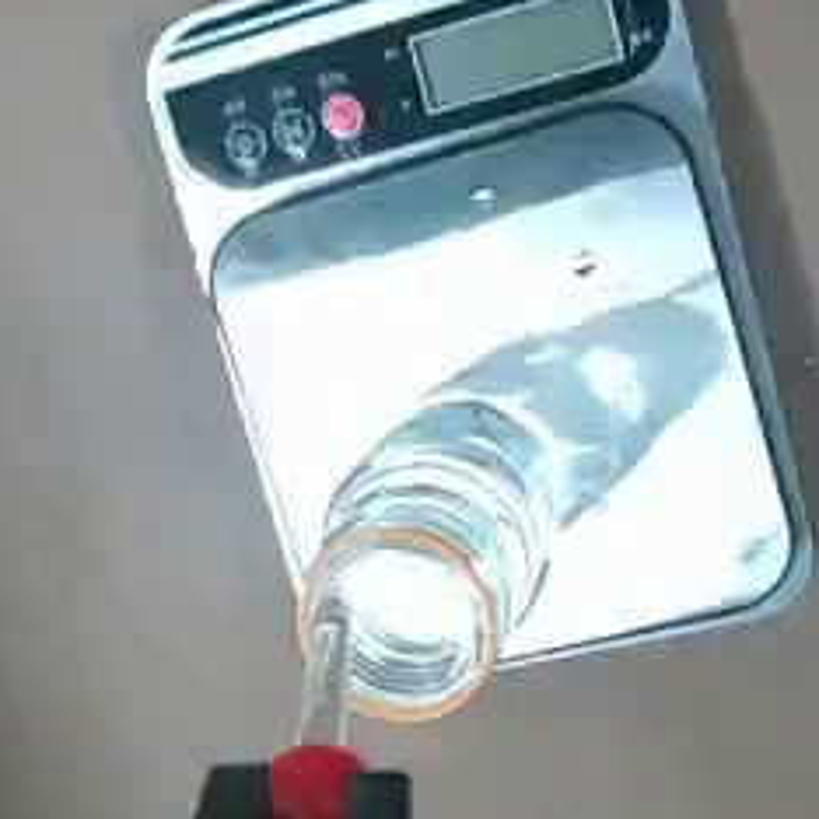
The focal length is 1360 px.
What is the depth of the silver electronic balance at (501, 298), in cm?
36.8
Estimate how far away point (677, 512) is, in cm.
36.3
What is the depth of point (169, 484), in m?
0.426
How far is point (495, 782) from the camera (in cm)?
42.7
